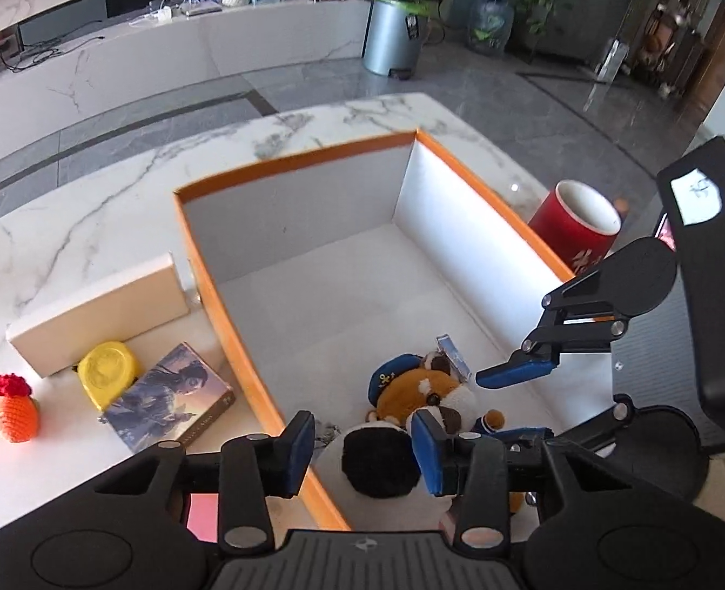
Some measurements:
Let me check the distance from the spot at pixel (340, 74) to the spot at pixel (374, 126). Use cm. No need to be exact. 124 centimetres.
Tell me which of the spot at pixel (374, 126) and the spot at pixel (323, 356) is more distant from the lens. The spot at pixel (374, 126).
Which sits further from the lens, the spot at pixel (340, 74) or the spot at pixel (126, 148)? The spot at pixel (340, 74).
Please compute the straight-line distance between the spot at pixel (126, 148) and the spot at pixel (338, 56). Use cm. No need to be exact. 107 centimetres.
